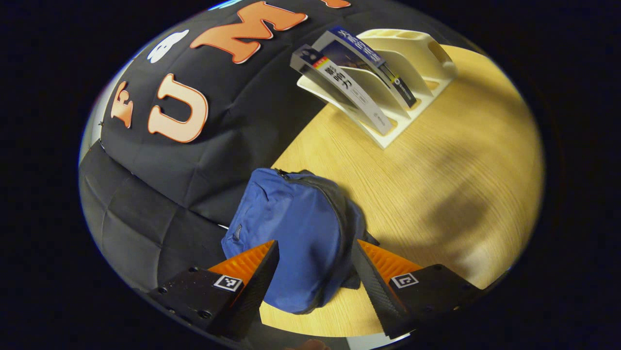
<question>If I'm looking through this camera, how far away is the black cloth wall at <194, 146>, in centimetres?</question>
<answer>~51.6 centimetres</answer>
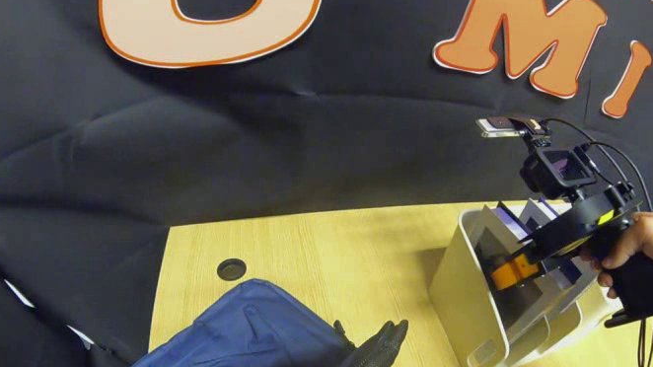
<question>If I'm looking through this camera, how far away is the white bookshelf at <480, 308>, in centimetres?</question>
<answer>~36.1 centimetres</answer>
